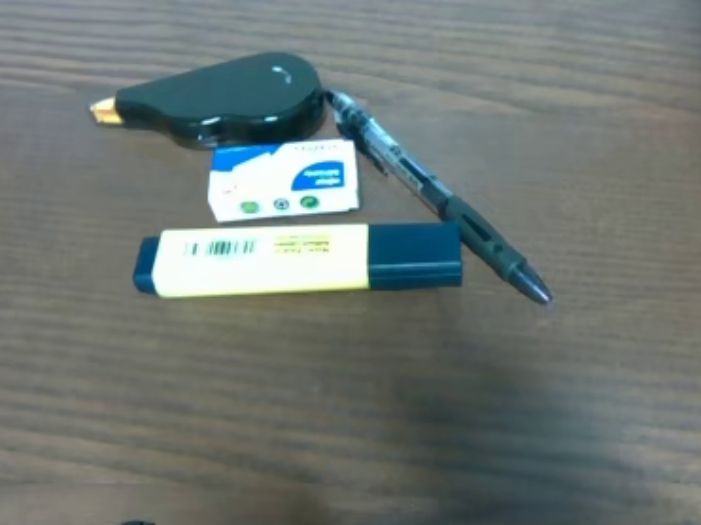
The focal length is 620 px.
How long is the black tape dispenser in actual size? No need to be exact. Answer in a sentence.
It comes to about 10cm.
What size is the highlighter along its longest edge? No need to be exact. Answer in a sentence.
That's around 11cm.
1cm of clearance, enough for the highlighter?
no
